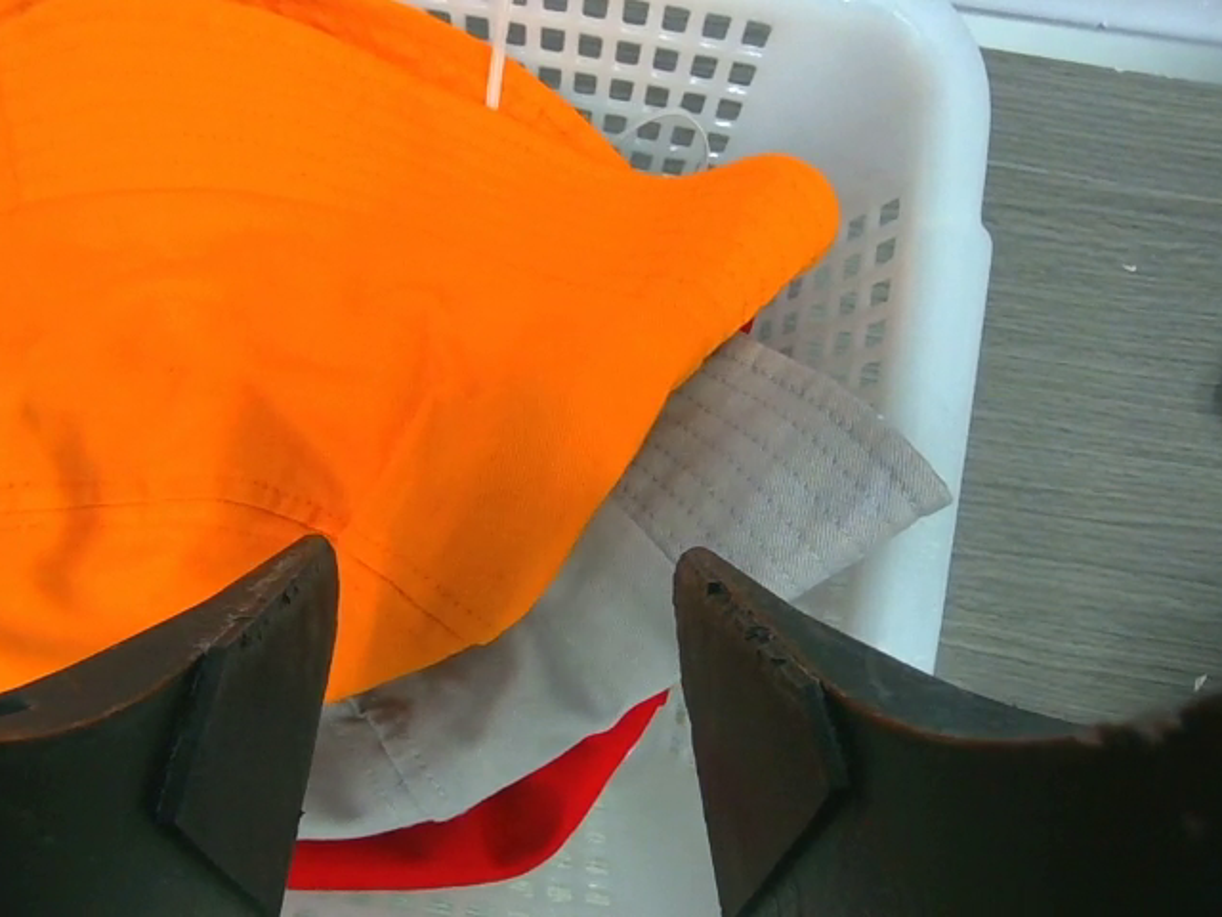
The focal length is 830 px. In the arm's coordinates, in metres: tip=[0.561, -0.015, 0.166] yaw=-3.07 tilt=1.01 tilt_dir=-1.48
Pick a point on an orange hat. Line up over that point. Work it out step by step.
Orange hat: at (230, 297)
Spot straight below the gripper: (504, 564)
Offset right in the image ≈ -0.065 m
Offset up in the image ≈ 0.062 m
Image right, in the arm's axes = (cos(yaw), sin(yaw)) = (cos(-3.07), sin(-3.07)) = (-0.997, -0.072)
Image up, in the arm's axes = (-sin(yaw), cos(yaw)) = (0.072, -0.997)
Move = offset right · image right + offset up · image up = -0.065 · (-0.997, -0.072) + 0.062 · (0.072, -0.997) = (0.069, -0.057) m
New position = tip + move = (0.561, -0.015) + (0.069, -0.057) = (0.630, -0.072) m
Length of the move = √(0.069² + (-0.057)²) = 0.089 m
Lined up already (within 0.02 m)? 0.089 ≥ 0.02, so no
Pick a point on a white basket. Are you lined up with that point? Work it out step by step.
White basket: at (837, 81)
Spot straight below the gripper: (504, 564)
Offset right in the image ≈ 0.084 m
Offset up in the image ≈ 0.121 m
Image right, in the arm's axes = (cos(yaw), sin(yaw)) = (cos(-3.07), sin(-3.07)) = (-0.997, -0.072)
Image up, in the arm's axes = (-sin(yaw), cos(yaw)) = (0.072, -0.997)
Move = offset right · image right + offset up · image up = 0.084 · (-0.997, -0.072) + 0.121 · (0.072, -0.997) = (-0.075, -0.127) m
New position = tip + move = (0.561, -0.015) + (-0.075, -0.127) = (0.486, -0.142) m
Length of the move = √((-0.075)² + (-0.127)²) = 0.147 m
Lined up (within 0.02 m)? 0.147 ≥ 0.02, so no
